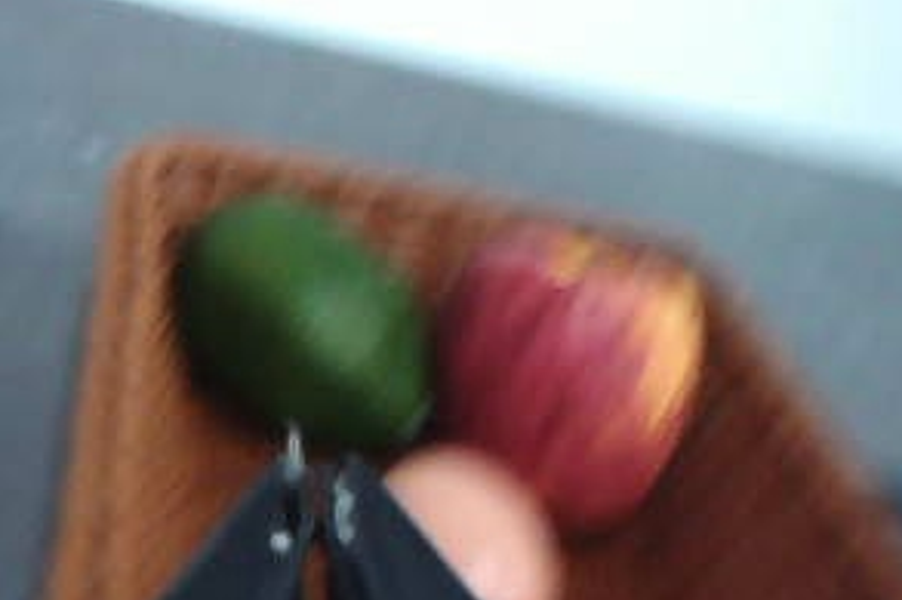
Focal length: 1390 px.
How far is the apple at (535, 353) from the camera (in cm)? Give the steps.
True size ≈ 7.1 cm
Endpoints: (446, 305), (685, 433)
Size in the image = √((685 − 446)² + (433 − 305)²) = 271 px
Depth = focal length × true size ÷ size in the image = 1390 × 7.1 ÷ 271 = 36.4 cm
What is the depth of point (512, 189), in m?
0.64
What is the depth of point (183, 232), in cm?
40.4
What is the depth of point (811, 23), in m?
0.77
